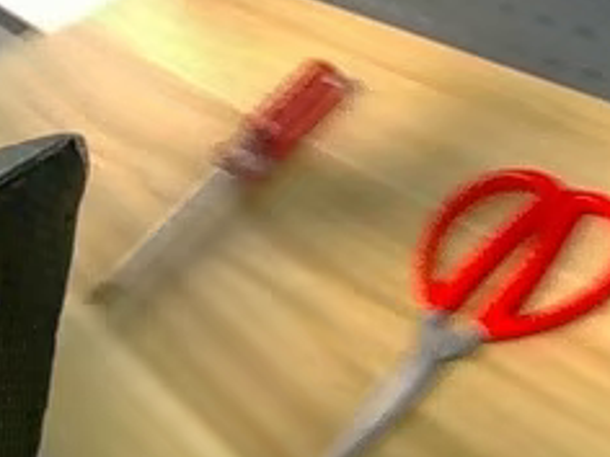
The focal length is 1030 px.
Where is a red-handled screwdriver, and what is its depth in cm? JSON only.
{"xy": [316, 91], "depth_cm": 54.1}
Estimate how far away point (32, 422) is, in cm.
8.6
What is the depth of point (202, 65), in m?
0.63
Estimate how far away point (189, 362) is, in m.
0.43
